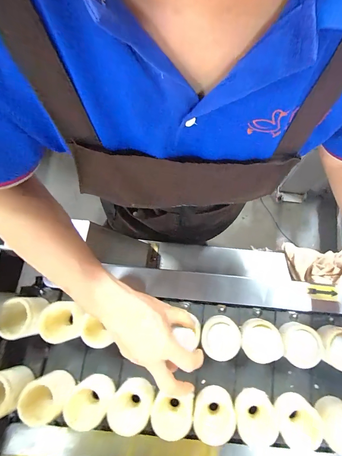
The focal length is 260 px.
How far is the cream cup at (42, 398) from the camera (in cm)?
37.7
